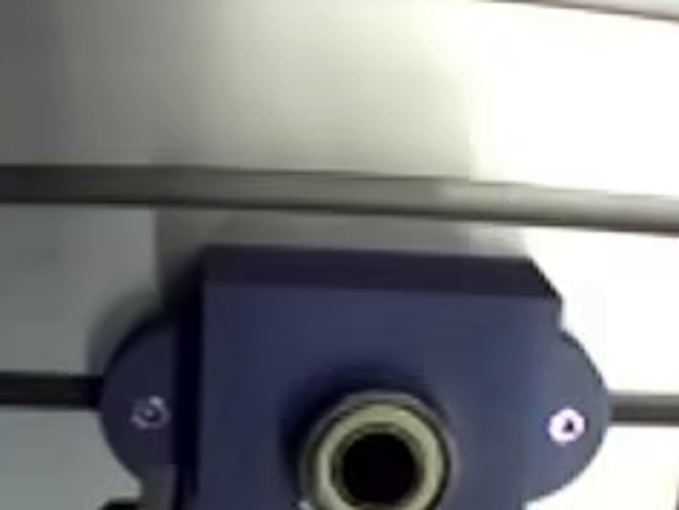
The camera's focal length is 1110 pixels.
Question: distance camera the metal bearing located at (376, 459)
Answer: 9.2in.

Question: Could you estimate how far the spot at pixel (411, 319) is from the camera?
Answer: 8.9in.

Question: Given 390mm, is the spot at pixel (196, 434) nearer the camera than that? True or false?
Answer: True.

